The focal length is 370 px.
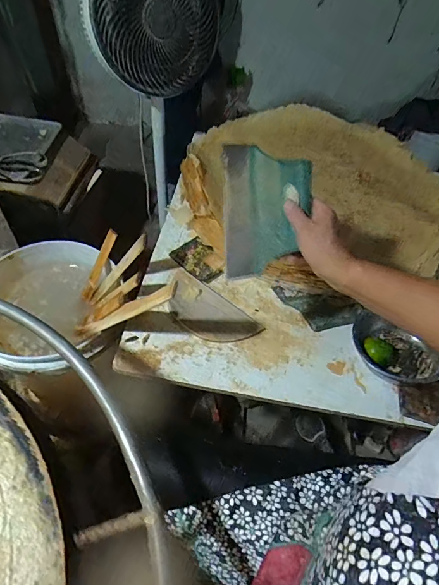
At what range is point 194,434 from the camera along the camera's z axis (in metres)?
1.057

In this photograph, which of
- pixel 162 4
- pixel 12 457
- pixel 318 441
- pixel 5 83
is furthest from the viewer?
pixel 5 83

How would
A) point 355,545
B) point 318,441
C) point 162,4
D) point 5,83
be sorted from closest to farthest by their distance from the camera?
point 355,545, point 162,4, point 318,441, point 5,83

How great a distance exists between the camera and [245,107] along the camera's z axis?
7.125ft

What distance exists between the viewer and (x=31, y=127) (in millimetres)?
1240

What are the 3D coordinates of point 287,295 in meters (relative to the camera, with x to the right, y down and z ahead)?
(0.146, 0.007, 0.788)

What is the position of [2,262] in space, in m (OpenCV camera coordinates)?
(-0.444, -0.061, 0.751)

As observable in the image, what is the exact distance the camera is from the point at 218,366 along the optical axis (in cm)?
65.7

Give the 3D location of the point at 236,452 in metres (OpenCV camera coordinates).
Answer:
(0.048, 0.460, 1.060)

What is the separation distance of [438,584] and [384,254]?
748 millimetres

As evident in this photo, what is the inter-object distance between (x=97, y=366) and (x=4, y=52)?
1353 millimetres

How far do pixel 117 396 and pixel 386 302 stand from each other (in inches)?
31.37

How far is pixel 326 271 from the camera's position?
1.542 ft

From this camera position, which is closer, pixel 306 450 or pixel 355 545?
pixel 355 545

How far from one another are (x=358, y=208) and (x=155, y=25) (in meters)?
0.603

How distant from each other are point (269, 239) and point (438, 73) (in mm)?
1975

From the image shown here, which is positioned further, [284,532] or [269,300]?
[269,300]

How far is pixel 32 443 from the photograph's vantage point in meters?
0.393

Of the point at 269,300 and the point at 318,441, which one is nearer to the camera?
the point at 269,300

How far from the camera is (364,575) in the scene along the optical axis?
21.8 cm

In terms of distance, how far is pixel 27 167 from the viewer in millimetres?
820

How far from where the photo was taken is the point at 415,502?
21.2 centimetres

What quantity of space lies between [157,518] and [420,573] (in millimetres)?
262
